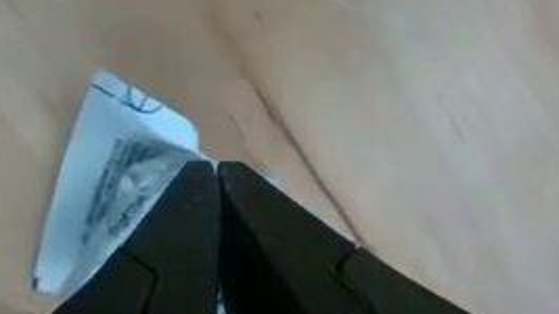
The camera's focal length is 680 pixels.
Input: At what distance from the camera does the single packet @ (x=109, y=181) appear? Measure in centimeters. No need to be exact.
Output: around 13 centimeters
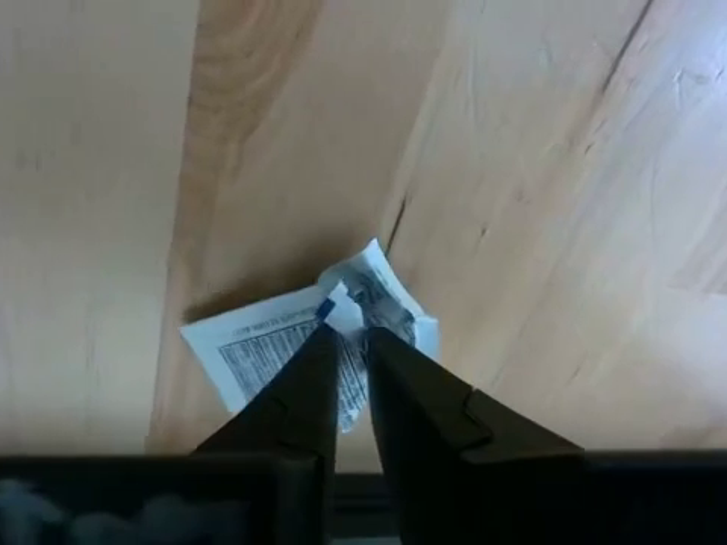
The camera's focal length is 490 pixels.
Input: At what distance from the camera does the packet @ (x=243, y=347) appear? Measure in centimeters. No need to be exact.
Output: around 12 centimeters
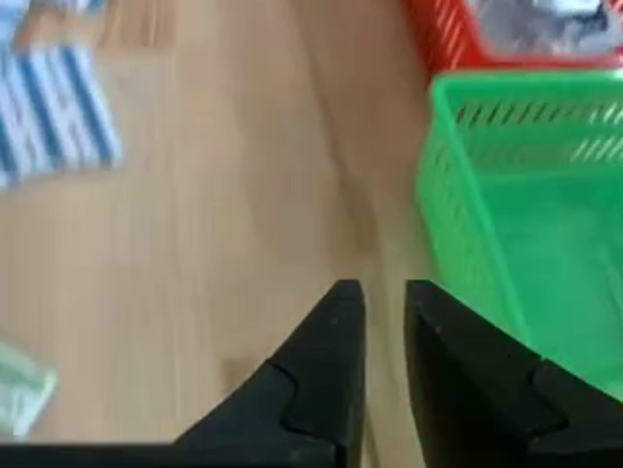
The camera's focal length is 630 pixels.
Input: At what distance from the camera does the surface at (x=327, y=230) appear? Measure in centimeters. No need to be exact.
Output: around 24 centimeters
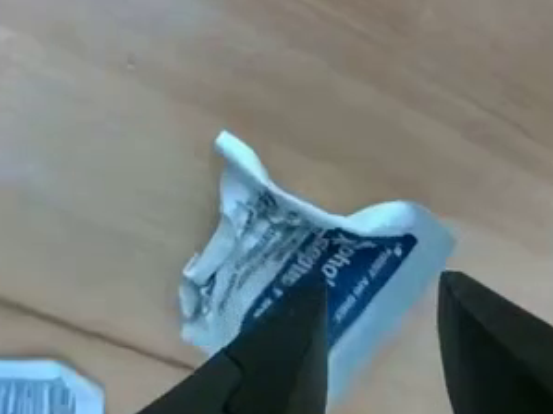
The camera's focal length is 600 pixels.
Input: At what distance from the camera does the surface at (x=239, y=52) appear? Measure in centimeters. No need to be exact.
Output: around 10 centimeters
